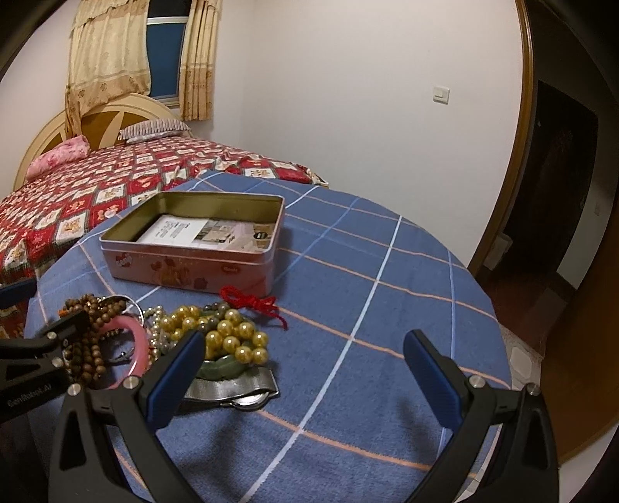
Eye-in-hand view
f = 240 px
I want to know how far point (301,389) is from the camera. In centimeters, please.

~14.6 centimeters.

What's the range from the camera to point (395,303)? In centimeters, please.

~22.6 centimeters.

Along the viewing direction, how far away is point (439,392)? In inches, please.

~2.7 inches.

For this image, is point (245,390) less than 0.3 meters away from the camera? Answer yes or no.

Yes.

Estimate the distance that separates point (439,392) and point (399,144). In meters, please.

~1.441 meters.

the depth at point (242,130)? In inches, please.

~91.9 inches.

